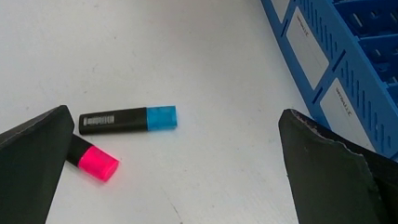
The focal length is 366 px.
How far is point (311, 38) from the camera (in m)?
0.401
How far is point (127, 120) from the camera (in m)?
0.391
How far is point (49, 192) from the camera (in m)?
0.128
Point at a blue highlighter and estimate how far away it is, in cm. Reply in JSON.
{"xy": [126, 120], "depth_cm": 39.1}
